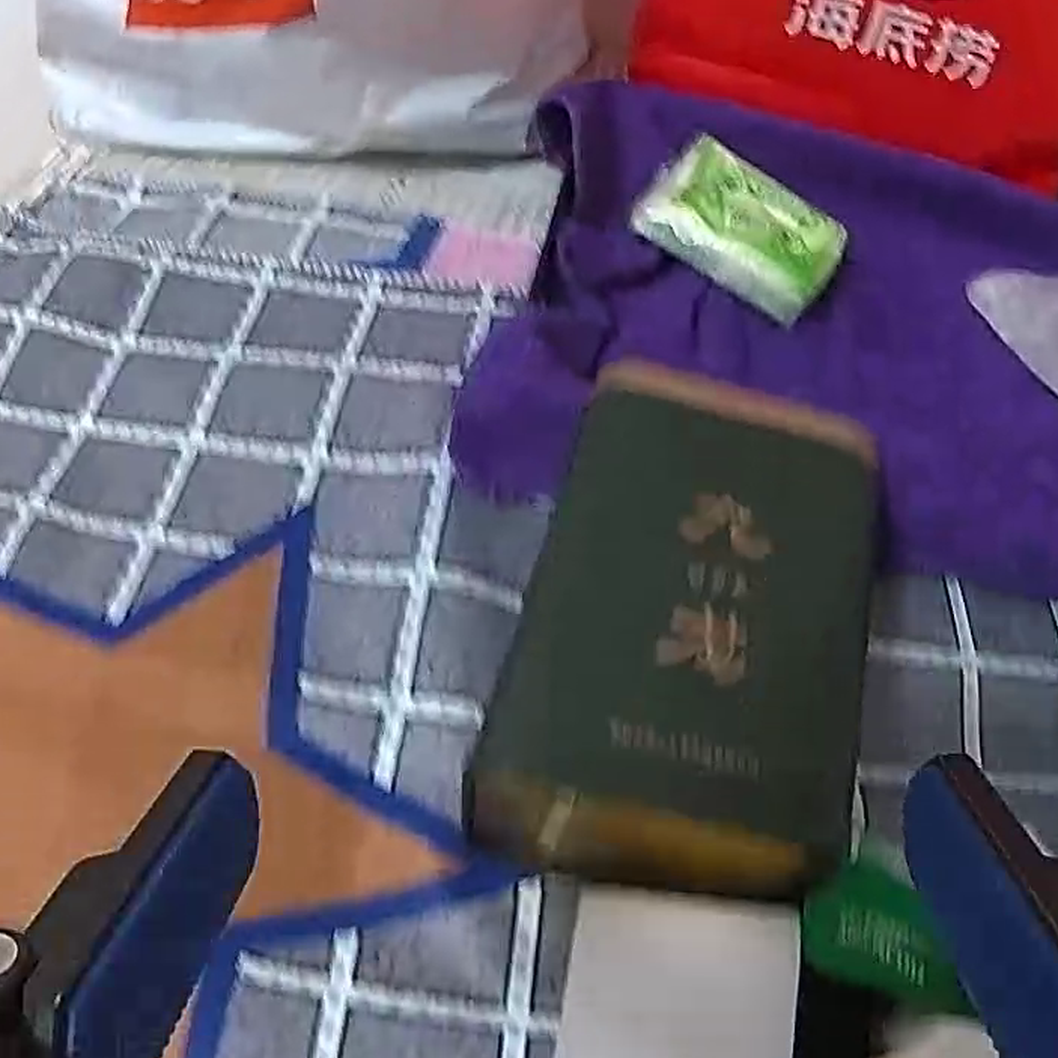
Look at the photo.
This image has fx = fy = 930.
Query: Compared with the spot now at the image centre, does the green tissue pack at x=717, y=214 slip out of the picture later or earlier when the camera turns left? Answer in JSON.
Result: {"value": "earlier"}
Query: To bring the green tissue pack to the middle of the view, should the image content be dragged right or left? Answer in JSON.
Result: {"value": "left"}
